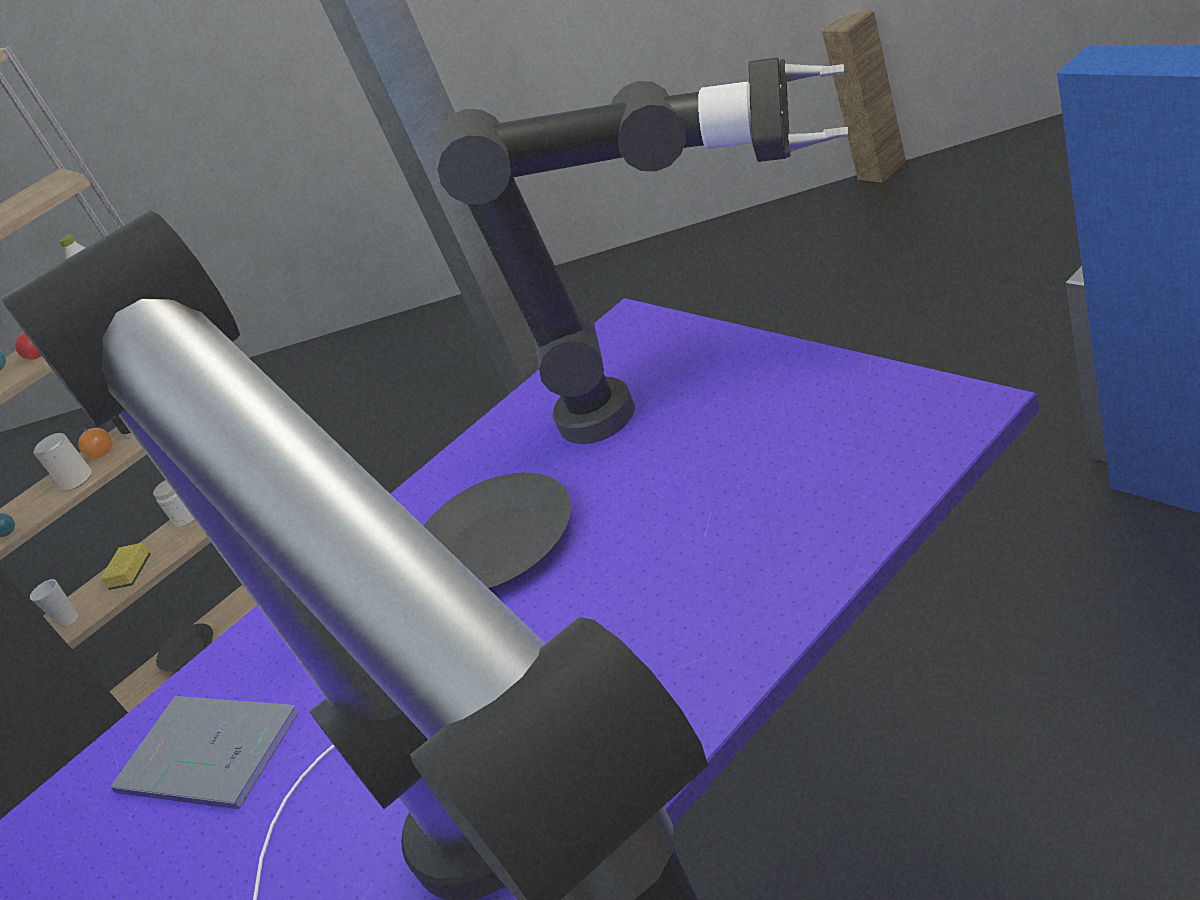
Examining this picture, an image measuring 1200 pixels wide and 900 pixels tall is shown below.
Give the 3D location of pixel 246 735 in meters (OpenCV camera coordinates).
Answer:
(-0.404, 0.326, 1.376)

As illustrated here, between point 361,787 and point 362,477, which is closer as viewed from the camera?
point 362,477

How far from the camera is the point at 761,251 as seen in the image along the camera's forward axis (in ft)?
11.79

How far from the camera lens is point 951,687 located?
215.5 centimetres

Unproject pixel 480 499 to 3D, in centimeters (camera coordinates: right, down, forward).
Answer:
(-15.6, 6.5, 157.4)

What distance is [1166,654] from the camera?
2056 mm

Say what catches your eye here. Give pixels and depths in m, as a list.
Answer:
- plate (503, 524): 1.531 m

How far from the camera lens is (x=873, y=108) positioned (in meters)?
3.54

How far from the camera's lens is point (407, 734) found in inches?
39.66

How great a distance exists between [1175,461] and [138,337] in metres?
1.99

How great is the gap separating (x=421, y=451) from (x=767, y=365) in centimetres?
191.7

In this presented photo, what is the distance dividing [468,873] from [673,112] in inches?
34.70

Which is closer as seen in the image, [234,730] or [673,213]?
[234,730]

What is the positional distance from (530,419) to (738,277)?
6.364 feet

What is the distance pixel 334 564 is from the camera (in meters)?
0.68

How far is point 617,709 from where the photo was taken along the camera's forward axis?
1.962ft

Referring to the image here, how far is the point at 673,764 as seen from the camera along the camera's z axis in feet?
1.99

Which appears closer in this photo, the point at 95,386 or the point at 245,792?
the point at 95,386
